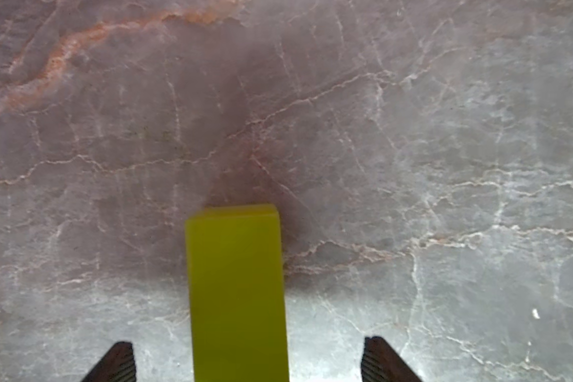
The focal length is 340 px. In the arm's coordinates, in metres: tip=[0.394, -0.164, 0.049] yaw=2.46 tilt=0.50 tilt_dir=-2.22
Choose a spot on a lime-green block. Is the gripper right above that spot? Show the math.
Lime-green block: at (237, 314)
Going straight down, the gripper lands at: (249, 335)
Gap right in the picture ≈ -0.004 m
Gap up in the picture ≈ 0.007 m
Picture right, in the arm's axes = (cos(yaw), sin(yaw)) = (cos(2.46), sin(2.46)) = (-0.777, 0.630)
Picture up, in the arm's axes = (-sin(yaw), cos(yaw)) = (-0.630, -0.777)
Move = gap right * picture right + gap up * picture up = -0.004 * (-0.777, 0.630) + 0.007 * (-0.630, -0.777) = (-0.001, -0.008) m
Goal = tip + move = (0.394, -0.164) + (-0.001, -0.008) = (0.393, -0.172) m
Distance to move = sqrt((-0.001)^2 + (-0.008)^2) = 0.008 m
Lined up (within 0.02 m)? 0.008 < 0.02, so yes
